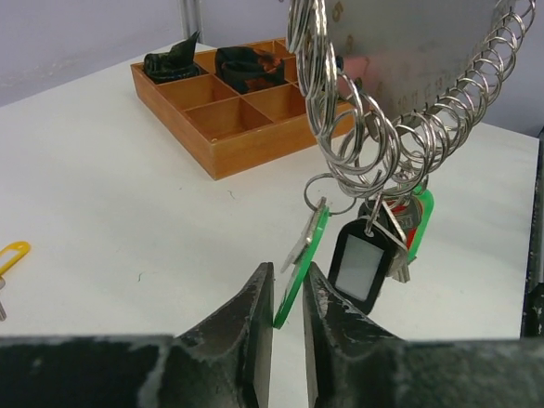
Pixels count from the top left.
the yellow-tagged key at x=14, y=251 sideways correction:
25 cm to the left
the wooden tray at x=228, y=144 left or right of hand:
left
the wooden tray at x=228, y=144 ahead of fingertips along the gripper's pointing direction:
24 cm
jaw tips to the yellow-tagged key at x=14, y=251 forward along the gripper's pointing direction:
11 cm
